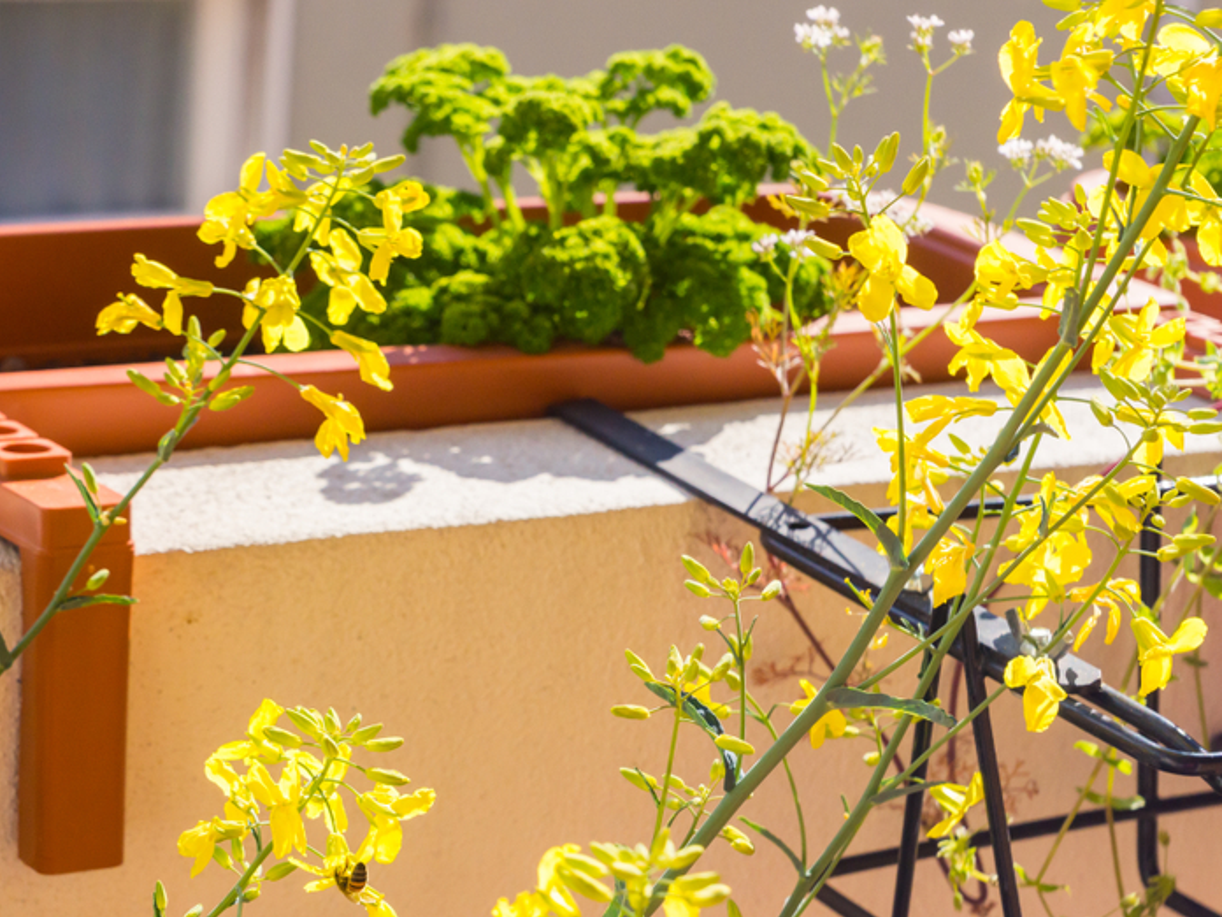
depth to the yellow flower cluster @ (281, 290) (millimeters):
1010
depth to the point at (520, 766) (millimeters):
1296
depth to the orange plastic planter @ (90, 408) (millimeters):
1277
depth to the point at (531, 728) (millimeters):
1292
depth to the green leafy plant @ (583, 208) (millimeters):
1471
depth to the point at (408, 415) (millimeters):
1350
